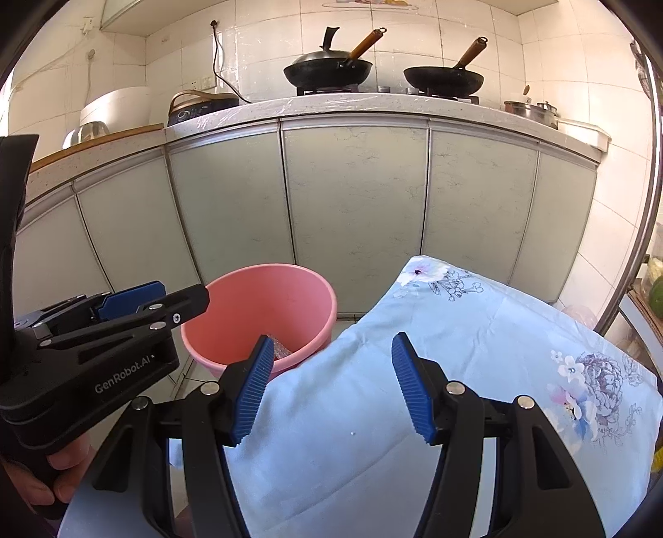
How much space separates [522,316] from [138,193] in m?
0.881

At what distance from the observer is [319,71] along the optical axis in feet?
2.119

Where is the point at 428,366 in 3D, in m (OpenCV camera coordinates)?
(0.037, 0.037, 0.090)

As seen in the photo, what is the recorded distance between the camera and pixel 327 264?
82.3 cm

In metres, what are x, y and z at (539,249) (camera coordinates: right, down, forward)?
(0.790, -0.089, 0.732)

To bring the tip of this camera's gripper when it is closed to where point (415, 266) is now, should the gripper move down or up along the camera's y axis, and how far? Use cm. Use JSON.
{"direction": "up", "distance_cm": 4.7}

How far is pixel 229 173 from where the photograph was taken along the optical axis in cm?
66.3

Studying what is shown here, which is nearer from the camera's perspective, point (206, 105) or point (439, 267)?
point (439, 267)

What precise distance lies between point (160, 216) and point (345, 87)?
0.749 m

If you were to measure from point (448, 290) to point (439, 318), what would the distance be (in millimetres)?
61

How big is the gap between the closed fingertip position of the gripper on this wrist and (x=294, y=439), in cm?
13.8

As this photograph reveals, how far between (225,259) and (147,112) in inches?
28.28

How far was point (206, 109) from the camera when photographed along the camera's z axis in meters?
0.669

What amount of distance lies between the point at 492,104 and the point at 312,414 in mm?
1473

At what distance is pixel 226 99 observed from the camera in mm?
717

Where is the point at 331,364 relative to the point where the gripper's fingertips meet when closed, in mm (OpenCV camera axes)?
(-2, 63, 136)

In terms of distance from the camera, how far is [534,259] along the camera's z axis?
2.482ft

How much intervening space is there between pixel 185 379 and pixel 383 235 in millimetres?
841

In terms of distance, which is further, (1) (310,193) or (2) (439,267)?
(1) (310,193)

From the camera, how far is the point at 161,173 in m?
0.613

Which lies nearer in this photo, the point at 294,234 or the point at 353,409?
the point at 353,409

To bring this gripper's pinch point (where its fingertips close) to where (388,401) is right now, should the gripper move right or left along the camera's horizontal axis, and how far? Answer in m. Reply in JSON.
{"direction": "right", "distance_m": 0.055}

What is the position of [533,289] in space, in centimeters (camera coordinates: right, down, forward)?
(85.5, 7.0, 83.6)

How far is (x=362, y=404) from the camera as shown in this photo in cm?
22.6

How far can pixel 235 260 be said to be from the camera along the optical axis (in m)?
0.828

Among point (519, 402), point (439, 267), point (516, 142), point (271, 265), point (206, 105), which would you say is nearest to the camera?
point (519, 402)

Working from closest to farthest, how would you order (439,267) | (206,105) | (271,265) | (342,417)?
(342,417), (439,267), (271,265), (206,105)
